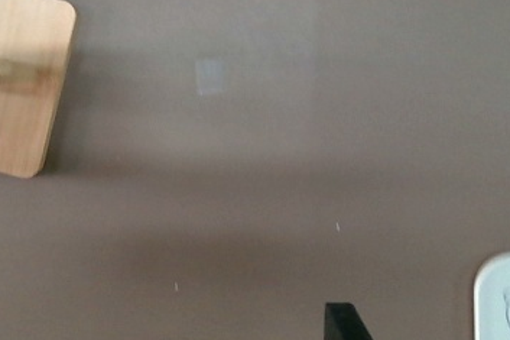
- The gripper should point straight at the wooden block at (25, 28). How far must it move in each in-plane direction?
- 14.2 cm left / 10.1 cm up
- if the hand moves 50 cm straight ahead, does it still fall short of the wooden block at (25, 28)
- No
